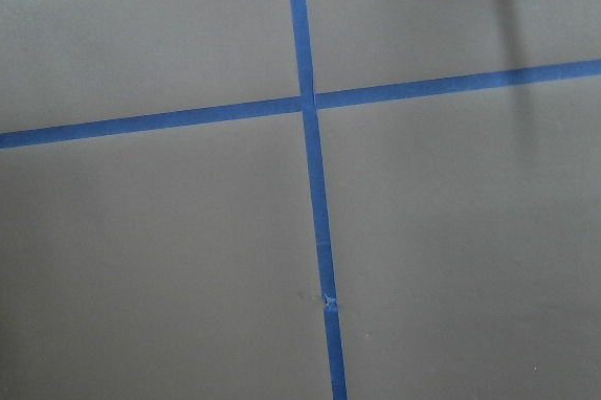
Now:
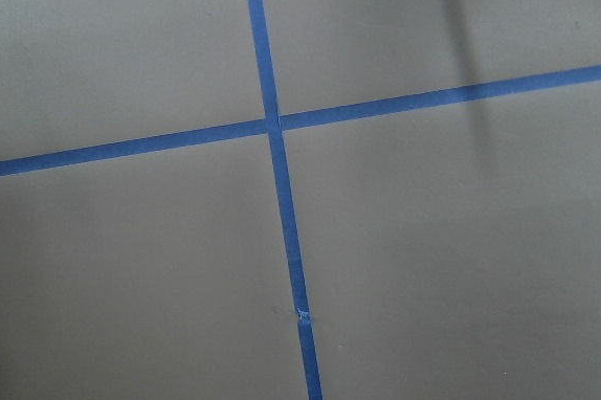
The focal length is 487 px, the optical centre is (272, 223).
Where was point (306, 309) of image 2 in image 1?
[333, 295]
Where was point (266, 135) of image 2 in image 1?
[300, 113]
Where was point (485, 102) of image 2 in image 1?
[530, 87]
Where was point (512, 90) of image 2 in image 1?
[559, 76]
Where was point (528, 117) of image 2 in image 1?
[574, 105]
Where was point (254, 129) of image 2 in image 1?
[288, 106]
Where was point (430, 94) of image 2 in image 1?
[474, 77]
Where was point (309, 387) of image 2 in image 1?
[332, 376]
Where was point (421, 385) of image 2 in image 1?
[448, 378]
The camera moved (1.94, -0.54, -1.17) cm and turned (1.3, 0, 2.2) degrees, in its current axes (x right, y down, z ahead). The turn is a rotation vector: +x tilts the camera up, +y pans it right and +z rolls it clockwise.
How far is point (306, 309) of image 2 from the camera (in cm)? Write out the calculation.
Same point in image 1: (333, 295)
Lens distortion: small
Without the rotation = (333, 295) rotated by (-1.3, 0, -2.2) degrees = (336, 304)
Disparity in x = 336 − 306 = 30 px
Pixels from centre = 336 − 272 = 64 px
Depth = (focal length × move right − pixels from centre × move ahead) ÷ disparity = (487 × 1.94 − 64 × (-1.17)) ÷ 30 = (944.78 − (-74.88)) ÷ 30 = 1019.66 ÷ 30 = 34.0 cm
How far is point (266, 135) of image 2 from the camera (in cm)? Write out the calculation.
Same point in image 1: (300, 113)
Lens distortion: small
Without the rotation = (300, 113) rotated by (-1.3, 0, -2.2) degrees = (296, 124)
Disparity in x = 296 − 266 = 30 px
Pixels from centre = 296 − 272 = 24 px
Depth = (focal length × move right − pixels from centre × move ahead) ÷ disparity = (487 × 1.94 − 24 × (-1.17)) ÷ 30 = (944.78 − (-28.08)) ÷ 30 = 972.86 ÷ 30 = 32.4 cm
